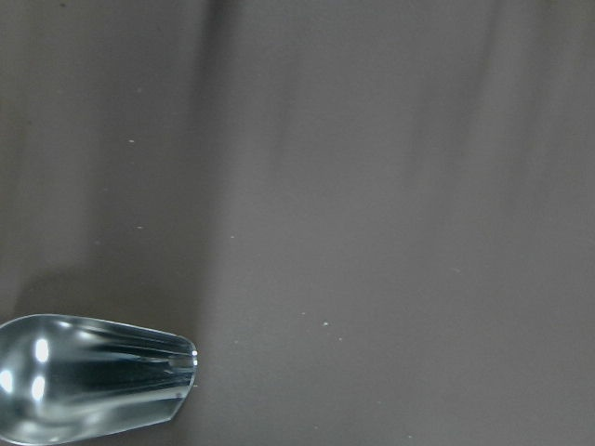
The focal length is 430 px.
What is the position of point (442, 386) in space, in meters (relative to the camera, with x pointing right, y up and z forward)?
(0.117, -0.134, 0.350)

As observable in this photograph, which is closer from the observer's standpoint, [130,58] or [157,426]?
[130,58]

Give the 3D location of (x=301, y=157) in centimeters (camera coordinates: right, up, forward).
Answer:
(0.2, 4.8, 32.2)

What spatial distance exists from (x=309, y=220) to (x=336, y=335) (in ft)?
0.312

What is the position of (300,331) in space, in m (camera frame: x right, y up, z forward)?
(0.002, -0.087, 0.340)

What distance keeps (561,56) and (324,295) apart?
0.823 feet

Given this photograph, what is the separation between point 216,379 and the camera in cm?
34.4

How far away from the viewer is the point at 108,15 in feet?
0.998

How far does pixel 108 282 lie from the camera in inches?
13.01

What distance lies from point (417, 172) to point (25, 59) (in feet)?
0.975

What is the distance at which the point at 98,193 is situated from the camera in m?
0.321

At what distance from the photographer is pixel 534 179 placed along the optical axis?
328 millimetres

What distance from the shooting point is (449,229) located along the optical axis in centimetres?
33.2

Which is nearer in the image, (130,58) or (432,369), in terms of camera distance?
(130,58)

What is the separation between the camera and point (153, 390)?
333 millimetres

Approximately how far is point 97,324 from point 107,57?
0.647 feet

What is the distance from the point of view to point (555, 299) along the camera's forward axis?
342 millimetres

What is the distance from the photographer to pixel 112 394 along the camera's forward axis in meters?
0.327

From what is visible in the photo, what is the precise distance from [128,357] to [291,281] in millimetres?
137

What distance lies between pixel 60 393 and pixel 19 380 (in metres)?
0.030

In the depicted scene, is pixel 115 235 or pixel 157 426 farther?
pixel 157 426
